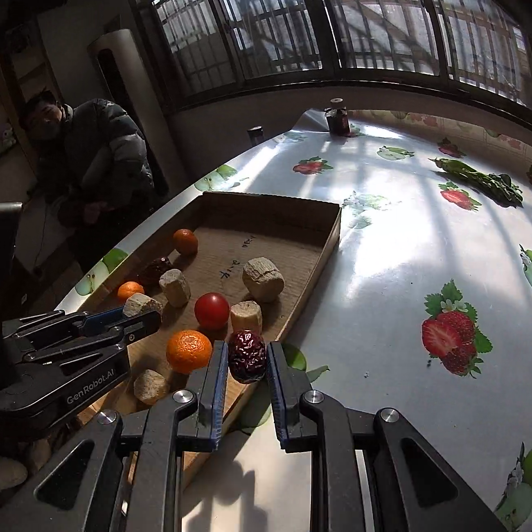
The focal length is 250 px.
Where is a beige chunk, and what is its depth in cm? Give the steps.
Location: (262, 278)
Edge pixels: (249, 260), (275, 297)
Span in the image = √((275 − 249)² + (297 − 260)²) = 45 px
Actual span ≈ 3.8 cm
Depth = focal length × actual span / span in the image = 250 × 3.8 / 45 = 21.1 cm
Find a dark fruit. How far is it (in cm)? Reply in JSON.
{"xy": [246, 348], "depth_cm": 12.0}
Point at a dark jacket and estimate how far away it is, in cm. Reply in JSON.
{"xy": [96, 159], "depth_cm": 79.5}
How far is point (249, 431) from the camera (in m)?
0.152
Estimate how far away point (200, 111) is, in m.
1.483
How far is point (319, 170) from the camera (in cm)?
39.1
